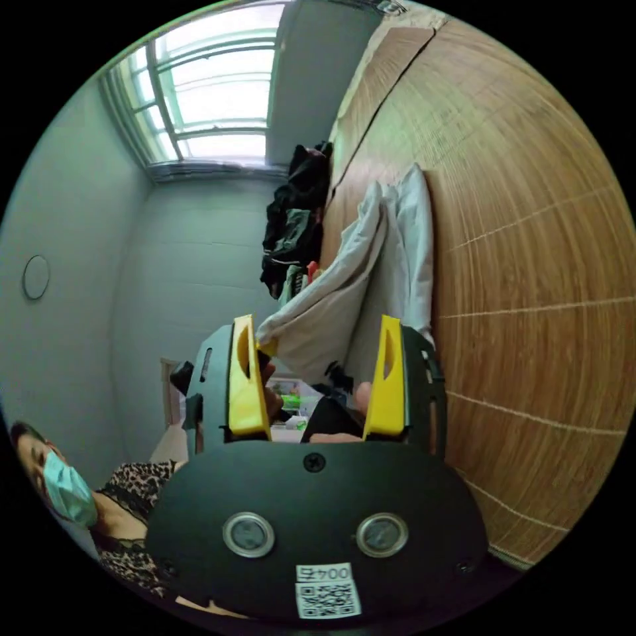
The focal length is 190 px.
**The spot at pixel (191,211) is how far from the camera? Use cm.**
Approximately 203 cm

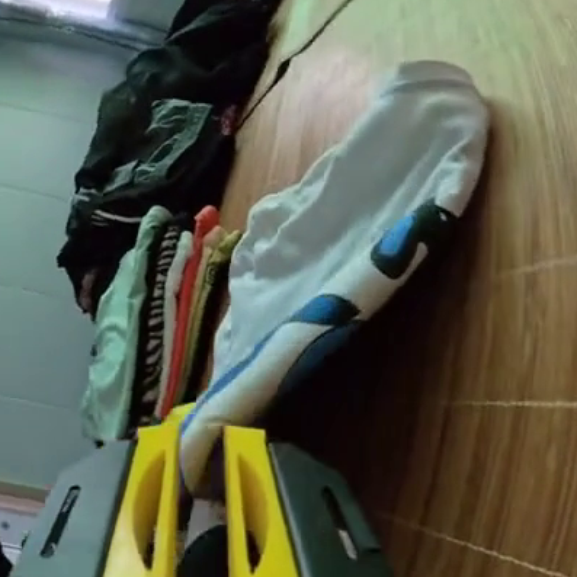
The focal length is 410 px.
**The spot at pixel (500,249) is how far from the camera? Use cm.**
Approximately 23 cm

